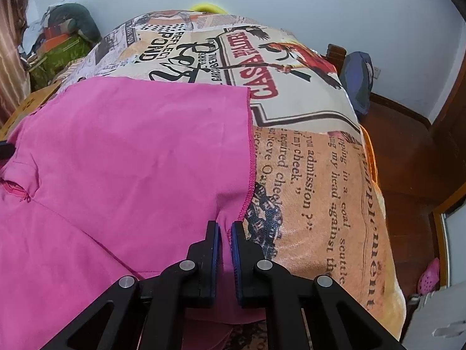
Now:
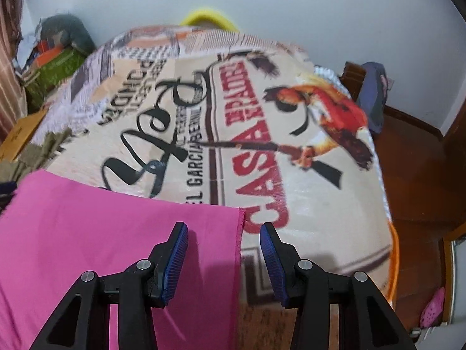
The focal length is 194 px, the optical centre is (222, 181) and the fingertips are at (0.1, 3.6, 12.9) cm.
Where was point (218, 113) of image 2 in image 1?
[228, 54]
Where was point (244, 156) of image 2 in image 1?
[247, 70]
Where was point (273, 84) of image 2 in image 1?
[265, 42]
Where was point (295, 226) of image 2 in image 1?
[282, 96]
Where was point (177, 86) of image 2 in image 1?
[194, 46]
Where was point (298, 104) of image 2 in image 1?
[282, 50]
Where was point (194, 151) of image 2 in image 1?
[214, 69]
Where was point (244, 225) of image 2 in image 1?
[251, 96]
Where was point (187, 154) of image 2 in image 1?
[210, 70]
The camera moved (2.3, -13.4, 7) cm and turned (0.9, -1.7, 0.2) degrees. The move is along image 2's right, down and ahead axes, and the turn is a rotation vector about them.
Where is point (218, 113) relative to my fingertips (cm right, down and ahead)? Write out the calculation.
Same point in image 1: (228, 54)
Lens distortion: too large to triangulate
Depth ≈ 21.5 cm
Right of the camera ≈ -0.5 cm
Down from the camera ≈ -7.8 cm
Offset = (right, down, depth) - fingertips = (-0.5, -7.8, 21.5) - (0.1, 3.6, 12.9) = (-0.6, -11.4, 8.6) cm
Would closing now pinch that exact spot? no
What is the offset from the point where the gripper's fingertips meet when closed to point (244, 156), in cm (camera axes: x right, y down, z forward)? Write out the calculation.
Same point in image 1: (247, 70)
Lens distortion: too large to triangulate
Depth ≈ 17.8 cm
Right of the camera = (x - centre x) * depth / focal length = (244 - 222) * 17.8 / 194 = 2.0 cm
Down from the camera = (y - centre y) * depth / focal length = (156 - 181) * 17.8 / 194 = -2.3 cm
Offset = (right, down, depth) - fingertips = (2.0, -2.3, 17.8) - (0.1, 3.6, 12.9) = (1.9, -5.9, 4.9) cm
Would closing now pinch that exact spot? no
